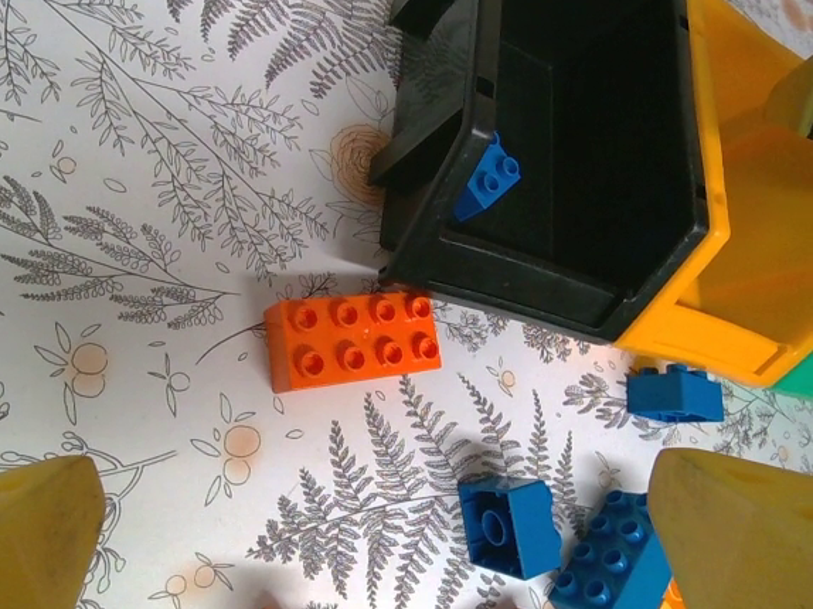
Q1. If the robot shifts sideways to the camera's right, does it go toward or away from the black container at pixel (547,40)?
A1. Toward

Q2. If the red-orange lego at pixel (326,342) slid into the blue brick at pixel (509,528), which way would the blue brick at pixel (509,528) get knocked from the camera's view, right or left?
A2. Right

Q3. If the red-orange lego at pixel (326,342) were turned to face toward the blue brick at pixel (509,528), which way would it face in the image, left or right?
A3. Right

